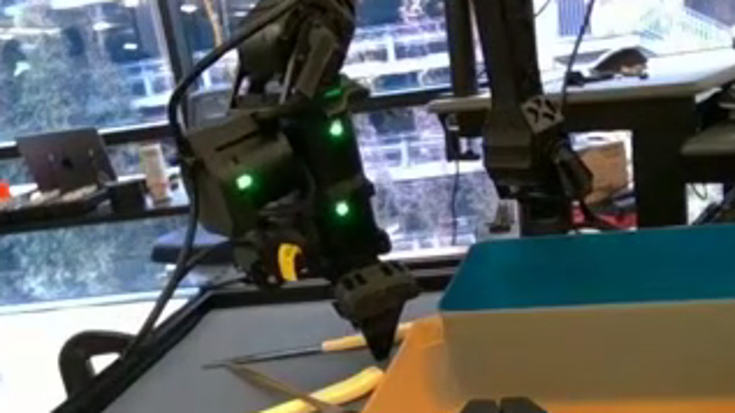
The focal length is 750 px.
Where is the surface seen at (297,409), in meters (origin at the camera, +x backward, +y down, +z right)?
(-0.530, 0.145, -0.049)

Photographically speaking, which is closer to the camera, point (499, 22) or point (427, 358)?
point (427, 358)

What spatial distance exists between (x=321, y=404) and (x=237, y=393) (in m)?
0.090

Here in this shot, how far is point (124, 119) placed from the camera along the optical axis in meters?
3.713

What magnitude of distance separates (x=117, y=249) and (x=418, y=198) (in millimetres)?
1404

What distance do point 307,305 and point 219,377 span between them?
0.167m

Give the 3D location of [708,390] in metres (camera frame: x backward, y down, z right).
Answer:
(-0.453, 0.117, 0.218)

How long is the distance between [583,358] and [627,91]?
0.677 meters

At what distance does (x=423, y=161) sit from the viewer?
11.561ft

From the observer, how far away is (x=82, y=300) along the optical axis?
360.3 cm

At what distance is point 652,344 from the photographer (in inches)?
18.03

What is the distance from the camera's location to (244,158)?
1.697ft

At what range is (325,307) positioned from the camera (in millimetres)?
760

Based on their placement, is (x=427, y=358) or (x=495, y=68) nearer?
(x=427, y=358)

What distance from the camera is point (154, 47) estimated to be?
3.636 metres

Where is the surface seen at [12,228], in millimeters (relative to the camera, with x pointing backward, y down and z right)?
(-2227, 70, -1009)

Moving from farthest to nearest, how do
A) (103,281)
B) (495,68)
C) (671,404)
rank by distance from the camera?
(103,281), (495,68), (671,404)

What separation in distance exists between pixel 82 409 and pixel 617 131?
848 mm

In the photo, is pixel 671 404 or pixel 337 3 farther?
pixel 337 3

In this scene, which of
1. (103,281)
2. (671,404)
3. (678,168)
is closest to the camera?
(671,404)

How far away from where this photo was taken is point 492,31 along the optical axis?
0.681 meters

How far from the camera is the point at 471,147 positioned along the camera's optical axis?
52.53 inches

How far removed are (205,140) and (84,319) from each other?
3294mm
